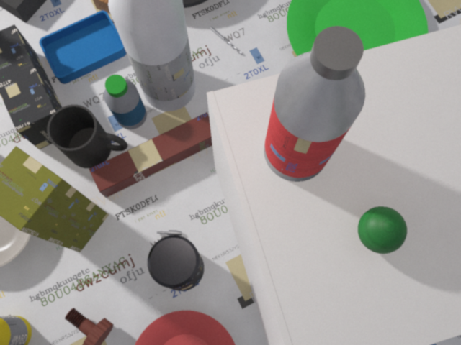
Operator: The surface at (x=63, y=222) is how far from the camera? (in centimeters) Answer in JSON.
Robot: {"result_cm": 60.8}
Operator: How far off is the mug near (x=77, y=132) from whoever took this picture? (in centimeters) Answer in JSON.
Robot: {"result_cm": 77.5}
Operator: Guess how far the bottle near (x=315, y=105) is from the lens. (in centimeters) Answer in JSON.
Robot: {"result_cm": 32.1}
